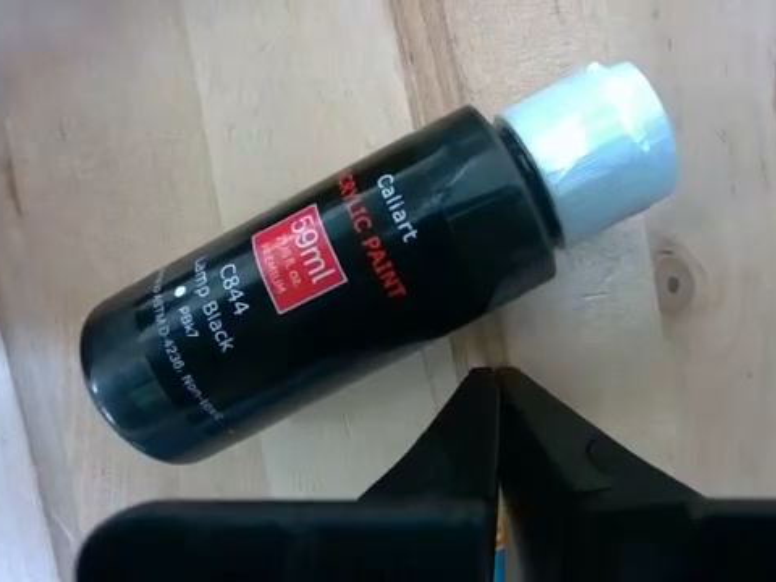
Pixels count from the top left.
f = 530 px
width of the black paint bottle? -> 2.6 centimeters
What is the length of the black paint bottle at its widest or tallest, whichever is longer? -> 8.9 centimeters
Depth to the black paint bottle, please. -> 6.9 centimeters
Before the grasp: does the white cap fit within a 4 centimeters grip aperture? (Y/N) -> Y
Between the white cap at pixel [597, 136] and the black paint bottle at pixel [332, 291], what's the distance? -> 4.3 centimeters
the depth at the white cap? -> 7.4 centimeters
